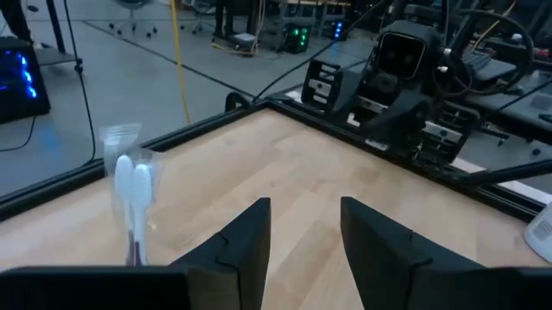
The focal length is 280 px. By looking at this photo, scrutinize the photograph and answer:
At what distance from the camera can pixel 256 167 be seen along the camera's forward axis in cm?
53.1

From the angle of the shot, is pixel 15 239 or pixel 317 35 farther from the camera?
pixel 317 35

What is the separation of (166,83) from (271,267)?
2940 mm

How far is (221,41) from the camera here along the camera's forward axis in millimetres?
4454

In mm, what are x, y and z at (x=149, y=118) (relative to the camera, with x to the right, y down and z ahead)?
(-1054, -322, 2280)

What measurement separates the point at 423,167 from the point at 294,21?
4.659m

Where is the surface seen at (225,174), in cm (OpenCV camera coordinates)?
(-9.4, 3.0, 49.7)

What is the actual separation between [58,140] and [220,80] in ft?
5.941

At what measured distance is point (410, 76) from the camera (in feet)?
0.950

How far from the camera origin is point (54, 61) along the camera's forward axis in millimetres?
2590

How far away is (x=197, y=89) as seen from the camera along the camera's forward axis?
293.5cm

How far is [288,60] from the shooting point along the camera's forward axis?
4.405m

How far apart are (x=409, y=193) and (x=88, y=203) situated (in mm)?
548

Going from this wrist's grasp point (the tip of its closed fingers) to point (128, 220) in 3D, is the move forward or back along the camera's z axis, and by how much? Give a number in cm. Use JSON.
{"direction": "forward", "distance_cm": 8.3}

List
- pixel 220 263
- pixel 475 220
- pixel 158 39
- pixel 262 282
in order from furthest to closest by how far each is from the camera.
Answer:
pixel 158 39 → pixel 475 220 → pixel 262 282 → pixel 220 263

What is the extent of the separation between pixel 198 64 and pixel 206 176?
345.9 cm

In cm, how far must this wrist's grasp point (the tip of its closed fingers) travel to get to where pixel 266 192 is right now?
37.0

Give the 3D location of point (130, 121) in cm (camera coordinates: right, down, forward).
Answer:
(-115.6, -28.1, 217.7)

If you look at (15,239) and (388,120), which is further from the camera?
(15,239)

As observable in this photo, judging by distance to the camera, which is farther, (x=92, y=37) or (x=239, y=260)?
(x=92, y=37)

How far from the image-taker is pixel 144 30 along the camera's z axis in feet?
14.245

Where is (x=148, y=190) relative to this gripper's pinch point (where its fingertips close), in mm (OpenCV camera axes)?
(-95, 3, 74)

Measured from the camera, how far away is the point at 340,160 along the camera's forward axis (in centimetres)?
60.5

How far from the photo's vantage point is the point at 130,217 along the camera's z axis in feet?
0.624

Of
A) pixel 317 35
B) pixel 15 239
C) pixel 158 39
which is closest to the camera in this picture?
pixel 15 239

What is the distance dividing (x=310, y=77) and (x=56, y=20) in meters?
3.456

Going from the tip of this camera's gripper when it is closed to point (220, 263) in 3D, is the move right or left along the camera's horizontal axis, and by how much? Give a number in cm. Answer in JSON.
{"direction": "left", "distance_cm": 2.2}
